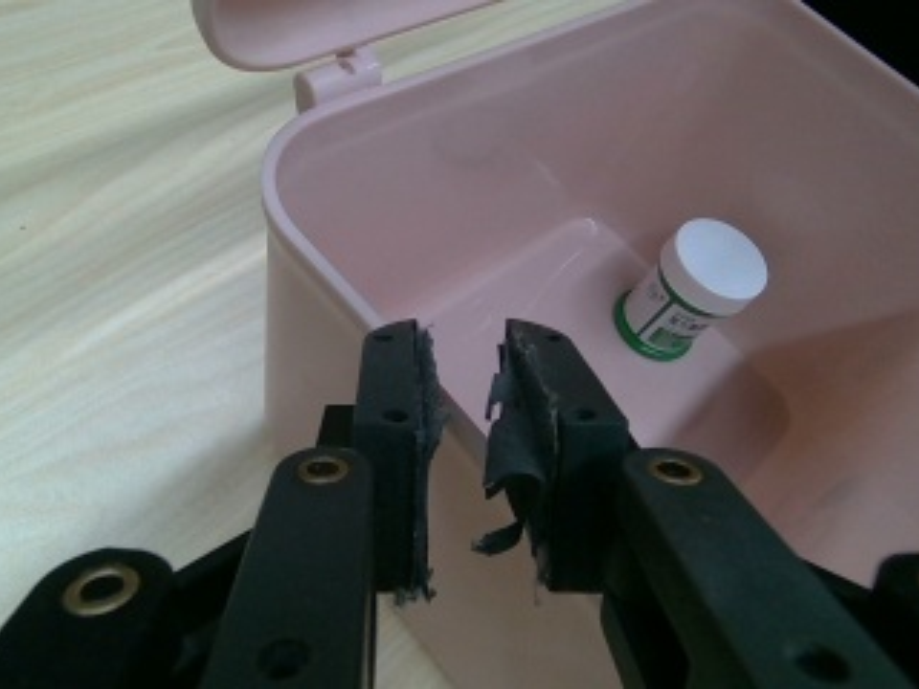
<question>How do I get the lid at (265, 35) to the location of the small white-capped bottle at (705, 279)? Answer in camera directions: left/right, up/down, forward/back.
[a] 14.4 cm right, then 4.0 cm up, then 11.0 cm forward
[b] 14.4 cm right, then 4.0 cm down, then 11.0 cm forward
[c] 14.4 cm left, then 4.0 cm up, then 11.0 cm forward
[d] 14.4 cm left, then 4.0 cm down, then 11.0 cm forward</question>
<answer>b</answer>
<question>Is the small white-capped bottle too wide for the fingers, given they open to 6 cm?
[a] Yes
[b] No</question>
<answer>b</answer>
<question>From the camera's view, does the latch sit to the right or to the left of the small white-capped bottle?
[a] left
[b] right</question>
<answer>a</answer>
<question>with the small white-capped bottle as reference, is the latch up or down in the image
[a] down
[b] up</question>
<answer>b</answer>
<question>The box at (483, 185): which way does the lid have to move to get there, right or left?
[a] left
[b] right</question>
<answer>b</answer>
